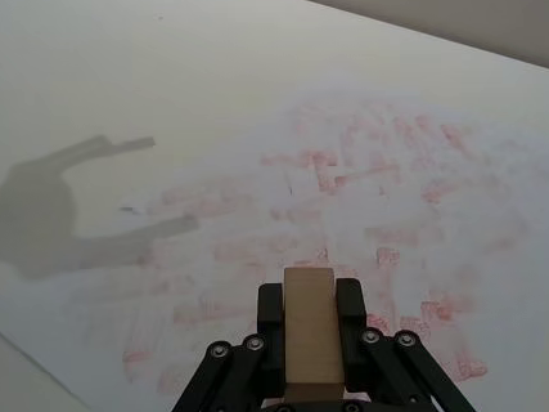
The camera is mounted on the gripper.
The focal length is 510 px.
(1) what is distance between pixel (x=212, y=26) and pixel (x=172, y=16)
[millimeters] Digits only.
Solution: 46
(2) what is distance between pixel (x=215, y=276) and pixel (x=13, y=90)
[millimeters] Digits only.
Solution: 232
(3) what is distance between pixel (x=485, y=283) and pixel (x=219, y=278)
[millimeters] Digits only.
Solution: 128
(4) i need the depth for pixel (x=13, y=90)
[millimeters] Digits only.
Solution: 365
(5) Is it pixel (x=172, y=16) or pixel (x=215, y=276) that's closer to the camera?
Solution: pixel (x=215, y=276)
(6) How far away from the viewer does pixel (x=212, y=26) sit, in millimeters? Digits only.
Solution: 465
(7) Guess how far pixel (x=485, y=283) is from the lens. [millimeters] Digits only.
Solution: 243
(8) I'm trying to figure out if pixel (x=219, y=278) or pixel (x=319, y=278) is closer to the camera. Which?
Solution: pixel (x=319, y=278)
